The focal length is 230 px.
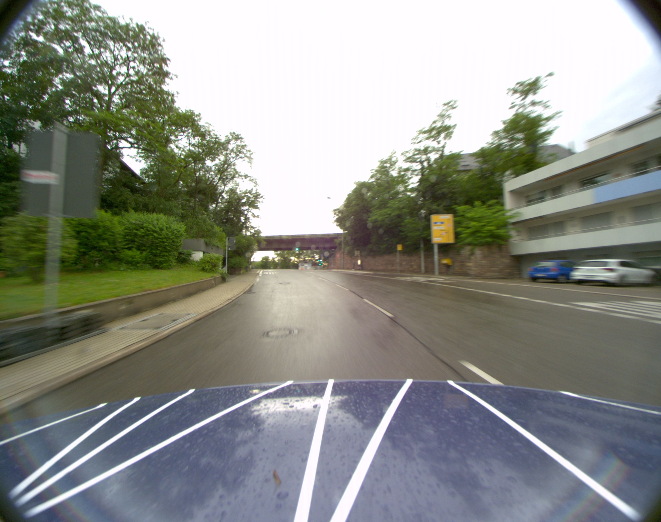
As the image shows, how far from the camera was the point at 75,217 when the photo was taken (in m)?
4.22

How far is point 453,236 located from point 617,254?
31.1ft

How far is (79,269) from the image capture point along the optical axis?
13025 mm

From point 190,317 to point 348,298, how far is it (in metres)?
5.91

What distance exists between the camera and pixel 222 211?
145ft

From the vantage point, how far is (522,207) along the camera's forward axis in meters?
20.4

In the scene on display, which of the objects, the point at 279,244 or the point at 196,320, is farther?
the point at 279,244

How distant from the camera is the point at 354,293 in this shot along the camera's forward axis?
37.4ft

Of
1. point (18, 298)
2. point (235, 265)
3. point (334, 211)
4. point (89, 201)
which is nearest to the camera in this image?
point (89, 201)

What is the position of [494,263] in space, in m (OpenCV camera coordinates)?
(13.61, 0.03, 19.36)

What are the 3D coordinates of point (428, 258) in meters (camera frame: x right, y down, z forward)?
(10.07, -0.55, 24.28)

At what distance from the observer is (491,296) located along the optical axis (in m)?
9.35

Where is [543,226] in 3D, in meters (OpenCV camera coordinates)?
(17.30, -3.01, 18.95)

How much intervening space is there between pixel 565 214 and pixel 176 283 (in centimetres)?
2559

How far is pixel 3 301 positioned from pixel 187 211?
82.3ft

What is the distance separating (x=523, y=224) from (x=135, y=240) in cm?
2891

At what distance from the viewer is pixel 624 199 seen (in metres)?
13.9

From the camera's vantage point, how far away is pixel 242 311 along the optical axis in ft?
27.5

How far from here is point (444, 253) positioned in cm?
2209

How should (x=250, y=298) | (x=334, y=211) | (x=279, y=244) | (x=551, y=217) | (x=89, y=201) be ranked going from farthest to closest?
(x=279, y=244) > (x=334, y=211) > (x=551, y=217) > (x=250, y=298) > (x=89, y=201)

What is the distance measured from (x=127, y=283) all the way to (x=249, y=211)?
3317 centimetres

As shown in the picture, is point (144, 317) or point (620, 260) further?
point (620, 260)

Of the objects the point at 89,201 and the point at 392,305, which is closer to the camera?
the point at 89,201
